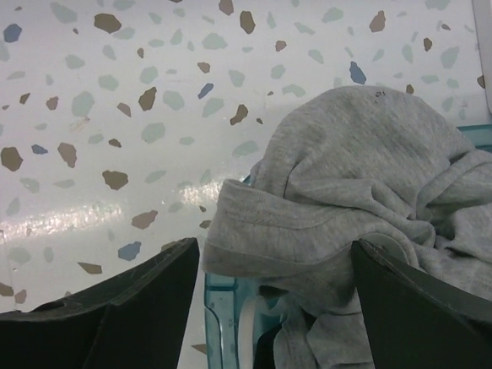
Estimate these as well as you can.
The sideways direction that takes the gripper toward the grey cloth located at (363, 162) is right.
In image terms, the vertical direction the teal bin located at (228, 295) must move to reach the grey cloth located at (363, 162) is up.
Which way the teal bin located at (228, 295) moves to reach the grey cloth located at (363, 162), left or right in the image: right.
